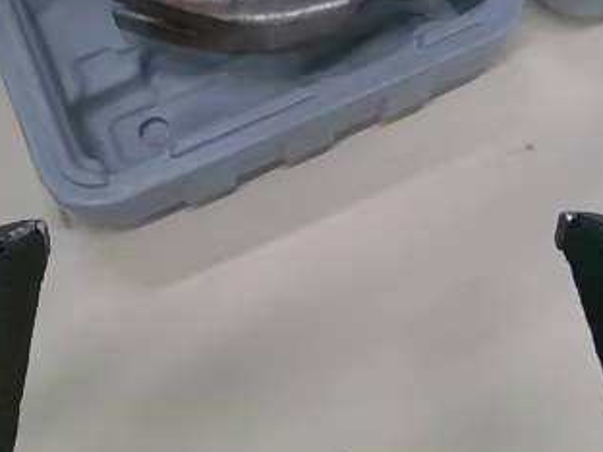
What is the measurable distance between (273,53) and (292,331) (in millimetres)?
62

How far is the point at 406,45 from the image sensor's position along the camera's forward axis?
17.6cm

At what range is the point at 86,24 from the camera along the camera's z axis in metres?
0.19

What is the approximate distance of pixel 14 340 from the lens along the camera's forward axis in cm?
8.7

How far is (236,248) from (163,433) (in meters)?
0.04

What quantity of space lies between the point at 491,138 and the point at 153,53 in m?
0.09

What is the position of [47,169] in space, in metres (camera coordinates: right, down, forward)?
(-0.057, -0.013, 0.166)

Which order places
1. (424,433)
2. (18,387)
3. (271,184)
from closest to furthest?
(18,387)
(424,433)
(271,184)

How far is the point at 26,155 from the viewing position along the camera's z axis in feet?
0.61

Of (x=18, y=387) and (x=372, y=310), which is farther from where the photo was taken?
(x=372, y=310)

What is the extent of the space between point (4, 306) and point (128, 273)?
0.09 meters

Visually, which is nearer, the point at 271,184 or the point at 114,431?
the point at 114,431

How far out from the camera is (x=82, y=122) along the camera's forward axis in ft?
0.59

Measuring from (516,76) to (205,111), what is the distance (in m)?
0.08

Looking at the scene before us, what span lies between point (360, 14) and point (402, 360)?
0.08 meters

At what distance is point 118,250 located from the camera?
0.574ft

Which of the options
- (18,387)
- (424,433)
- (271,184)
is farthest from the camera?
(271,184)

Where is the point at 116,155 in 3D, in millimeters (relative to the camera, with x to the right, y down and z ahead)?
(-44, -17, 176)

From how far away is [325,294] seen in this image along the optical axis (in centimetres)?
17.0

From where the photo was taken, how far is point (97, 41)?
0.614 ft

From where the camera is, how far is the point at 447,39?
0.18 m

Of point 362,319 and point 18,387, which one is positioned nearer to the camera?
point 18,387

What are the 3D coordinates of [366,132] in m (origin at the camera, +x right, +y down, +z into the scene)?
(0.016, -0.023, 0.189)
